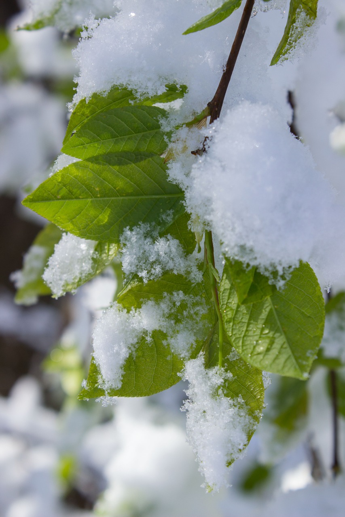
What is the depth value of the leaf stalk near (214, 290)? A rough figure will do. Approx. 23 cm
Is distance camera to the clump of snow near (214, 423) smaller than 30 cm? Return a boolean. True
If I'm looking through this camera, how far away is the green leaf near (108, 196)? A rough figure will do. Approx. 22 cm
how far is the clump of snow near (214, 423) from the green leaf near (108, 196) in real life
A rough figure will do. Approx. 9 cm
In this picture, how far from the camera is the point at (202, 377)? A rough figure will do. Approx. 23 cm
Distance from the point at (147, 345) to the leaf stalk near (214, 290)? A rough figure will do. Approx. 3 cm
